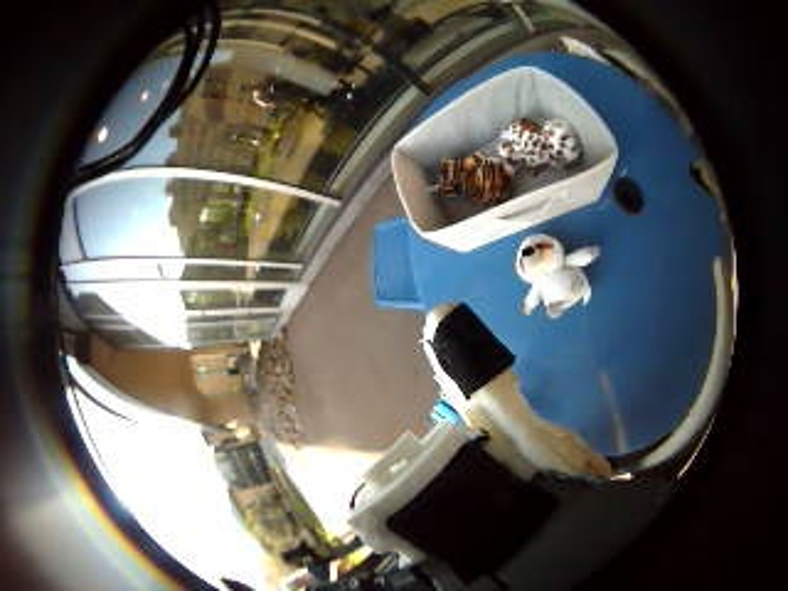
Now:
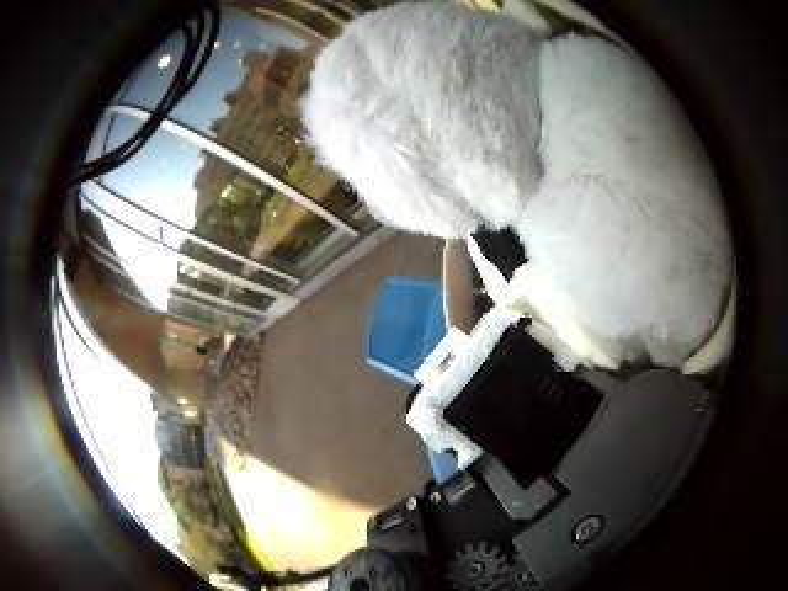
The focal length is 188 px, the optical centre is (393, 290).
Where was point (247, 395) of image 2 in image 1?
[288, 391]
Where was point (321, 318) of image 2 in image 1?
[332, 292]
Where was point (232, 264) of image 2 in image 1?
[235, 272]
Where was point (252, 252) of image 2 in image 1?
[249, 254]
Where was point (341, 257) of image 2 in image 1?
[333, 228]
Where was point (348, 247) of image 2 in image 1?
[336, 217]
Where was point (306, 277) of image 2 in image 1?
[307, 259]
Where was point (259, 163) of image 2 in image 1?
[227, 170]
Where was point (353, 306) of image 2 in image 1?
[357, 270]
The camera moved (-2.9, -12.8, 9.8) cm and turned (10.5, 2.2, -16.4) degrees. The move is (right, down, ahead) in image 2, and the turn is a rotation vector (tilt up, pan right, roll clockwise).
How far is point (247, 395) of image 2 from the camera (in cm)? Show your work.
Same point in image 1: (288, 391)
Lens distortion: too large to triangulate
Depth by eye ≈ 304.7 cm
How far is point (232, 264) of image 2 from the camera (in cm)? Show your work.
Same point in image 1: (235, 272)
Lens distortion: too large to triangulate
Depth by eye ≈ 191.2 cm
